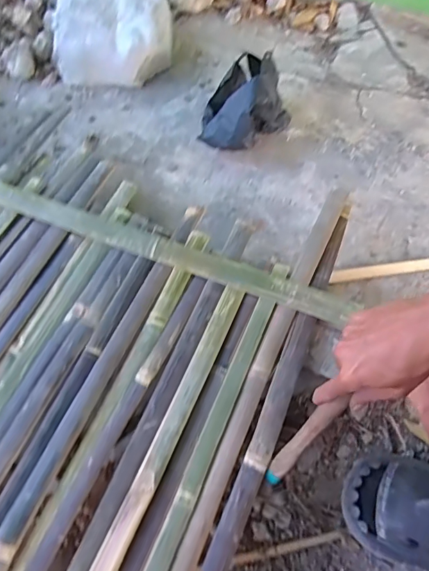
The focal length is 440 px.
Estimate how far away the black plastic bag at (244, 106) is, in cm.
82.8
